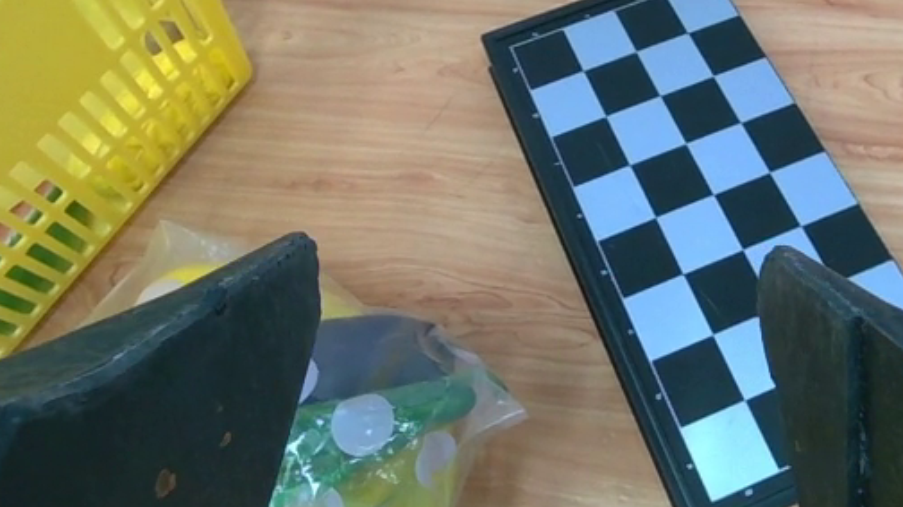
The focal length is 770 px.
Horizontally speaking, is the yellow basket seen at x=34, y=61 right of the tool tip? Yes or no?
No.
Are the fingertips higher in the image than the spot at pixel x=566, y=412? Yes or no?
Yes.
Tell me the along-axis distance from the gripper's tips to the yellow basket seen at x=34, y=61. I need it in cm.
It's 18.0cm.
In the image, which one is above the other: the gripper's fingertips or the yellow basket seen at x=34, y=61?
The yellow basket seen at x=34, y=61 appears above the gripper's fingertips in the image.
